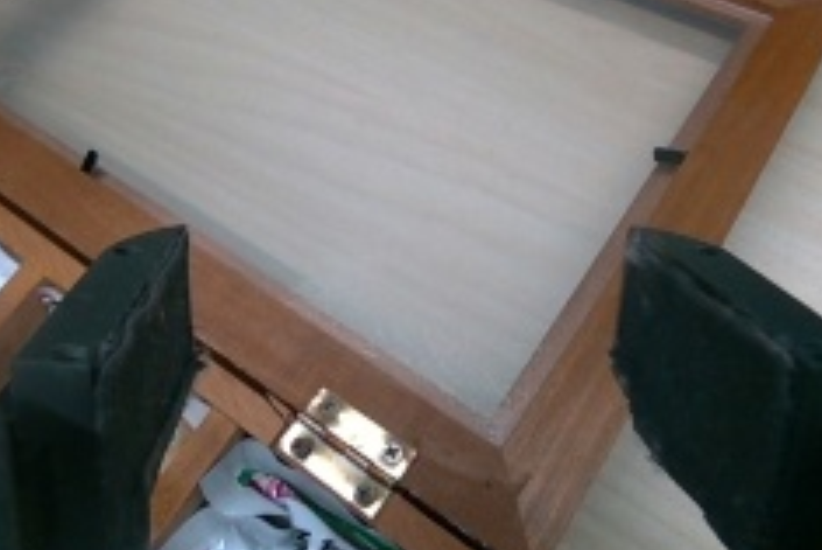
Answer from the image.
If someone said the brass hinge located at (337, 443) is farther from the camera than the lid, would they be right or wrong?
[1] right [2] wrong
2

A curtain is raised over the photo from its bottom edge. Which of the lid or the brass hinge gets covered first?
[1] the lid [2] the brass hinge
2

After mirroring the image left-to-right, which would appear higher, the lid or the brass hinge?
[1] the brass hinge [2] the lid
2

